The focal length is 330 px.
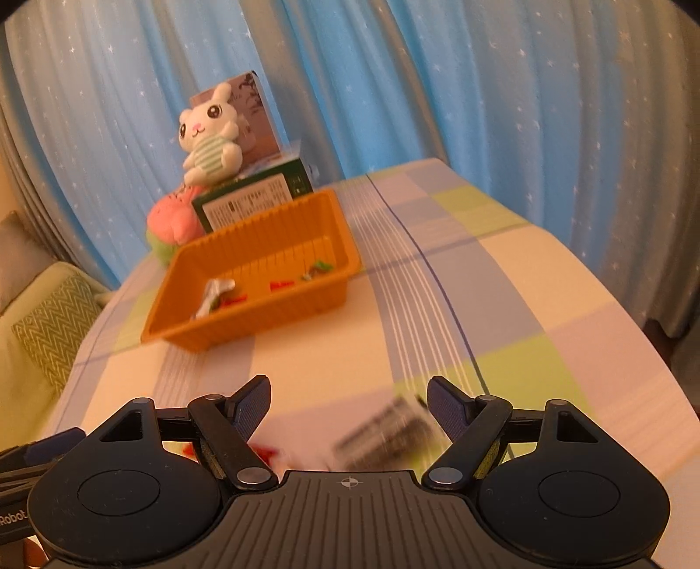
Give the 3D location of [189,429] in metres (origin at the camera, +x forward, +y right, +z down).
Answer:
(0.082, -0.047, 0.037)

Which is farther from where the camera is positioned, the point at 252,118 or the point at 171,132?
the point at 171,132

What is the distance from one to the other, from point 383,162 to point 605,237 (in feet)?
2.431

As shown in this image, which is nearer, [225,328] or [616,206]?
[225,328]

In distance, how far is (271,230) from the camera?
1.551ft

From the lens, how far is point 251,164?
1.846 feet

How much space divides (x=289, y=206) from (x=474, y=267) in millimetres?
274

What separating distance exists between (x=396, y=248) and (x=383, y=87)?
0.498 meters

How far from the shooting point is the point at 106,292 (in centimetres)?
122.7

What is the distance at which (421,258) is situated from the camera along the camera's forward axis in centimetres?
39.8

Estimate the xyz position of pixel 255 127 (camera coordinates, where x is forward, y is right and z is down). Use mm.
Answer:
(552, -184, -340)

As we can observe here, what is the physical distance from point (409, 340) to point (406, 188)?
1.234 feet

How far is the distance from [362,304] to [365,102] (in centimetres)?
62.1

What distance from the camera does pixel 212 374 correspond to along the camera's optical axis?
0.343 metres

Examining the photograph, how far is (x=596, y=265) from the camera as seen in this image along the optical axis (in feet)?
2.863

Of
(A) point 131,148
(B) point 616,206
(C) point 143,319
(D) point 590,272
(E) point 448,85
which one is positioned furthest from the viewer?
(A) point 131,148

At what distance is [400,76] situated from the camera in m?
0.596

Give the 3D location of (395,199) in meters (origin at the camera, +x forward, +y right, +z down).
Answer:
(0.553, 0.080, -0.181)

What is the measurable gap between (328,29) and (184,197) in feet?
1.719

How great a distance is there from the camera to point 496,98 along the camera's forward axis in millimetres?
613

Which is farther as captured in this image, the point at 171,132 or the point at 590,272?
the point at 171,132

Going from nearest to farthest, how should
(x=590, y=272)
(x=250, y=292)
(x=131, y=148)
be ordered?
(x=590, y=272), (x=250, y=292), (x=131, y=148)

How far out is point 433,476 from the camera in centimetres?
5.7
